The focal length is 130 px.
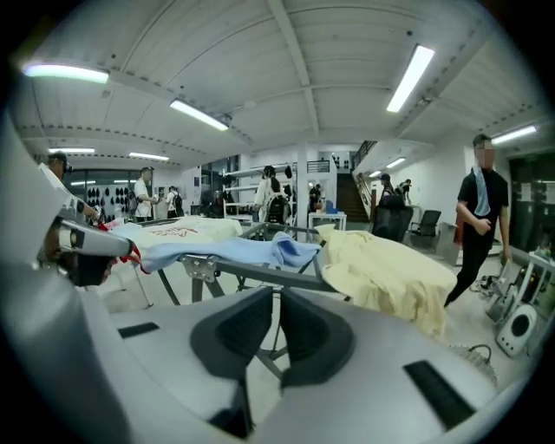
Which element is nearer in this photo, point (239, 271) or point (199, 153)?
point (239, 271)

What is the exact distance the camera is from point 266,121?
2.535m

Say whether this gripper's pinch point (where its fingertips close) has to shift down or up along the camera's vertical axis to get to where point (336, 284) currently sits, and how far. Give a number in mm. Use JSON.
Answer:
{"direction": "down", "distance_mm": 41}

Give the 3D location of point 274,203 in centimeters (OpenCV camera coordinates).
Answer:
(-6.7, -25.4, 162.4)

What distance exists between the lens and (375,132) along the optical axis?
91.91 inches

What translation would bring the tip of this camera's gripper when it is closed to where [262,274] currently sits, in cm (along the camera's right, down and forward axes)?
(-2.3, 3.5, 10.9)

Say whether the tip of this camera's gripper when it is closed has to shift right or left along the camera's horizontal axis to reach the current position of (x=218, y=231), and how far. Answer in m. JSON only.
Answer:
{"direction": "left", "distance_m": 0.255}

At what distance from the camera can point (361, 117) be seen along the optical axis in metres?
2.050

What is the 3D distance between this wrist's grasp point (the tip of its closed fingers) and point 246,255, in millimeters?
163

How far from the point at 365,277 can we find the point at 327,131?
362.8 centimetres

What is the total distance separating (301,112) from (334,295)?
10.541ft

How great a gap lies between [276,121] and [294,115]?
465mm

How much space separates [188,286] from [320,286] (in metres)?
1.870

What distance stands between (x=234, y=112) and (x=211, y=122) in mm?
598

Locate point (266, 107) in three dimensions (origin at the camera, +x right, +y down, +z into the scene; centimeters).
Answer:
(-25.7, -225.4, 204.2)

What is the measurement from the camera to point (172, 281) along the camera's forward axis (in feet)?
4.728

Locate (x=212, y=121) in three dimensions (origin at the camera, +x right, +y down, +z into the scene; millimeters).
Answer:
(-1209, -1817, 1822)

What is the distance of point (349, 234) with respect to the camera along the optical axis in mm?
549

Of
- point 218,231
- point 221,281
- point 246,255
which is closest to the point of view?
point 246,255

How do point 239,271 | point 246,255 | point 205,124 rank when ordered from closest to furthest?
point 239,271, point 246,255, point 205,124

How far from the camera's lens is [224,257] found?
23.5cm

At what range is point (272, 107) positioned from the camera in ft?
6.735

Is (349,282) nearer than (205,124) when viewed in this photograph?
Yes

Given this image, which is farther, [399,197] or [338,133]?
[338,133]

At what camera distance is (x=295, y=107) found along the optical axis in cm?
204.8

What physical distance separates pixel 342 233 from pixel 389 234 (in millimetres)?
1279

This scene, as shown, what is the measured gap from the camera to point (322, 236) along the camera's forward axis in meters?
0.569
